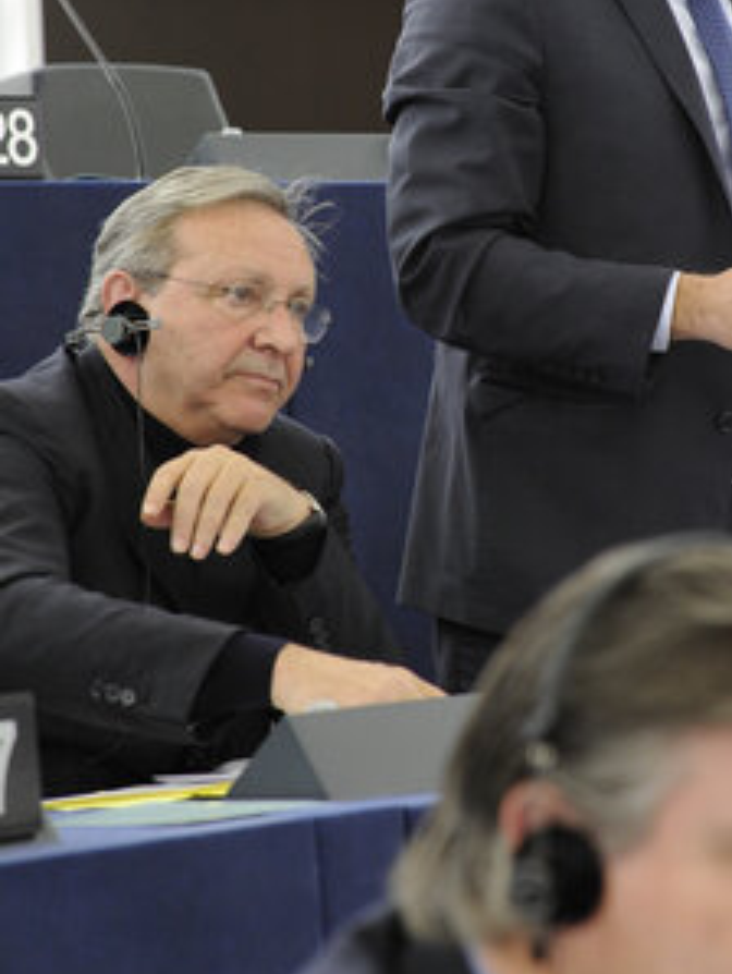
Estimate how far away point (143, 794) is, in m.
3.198
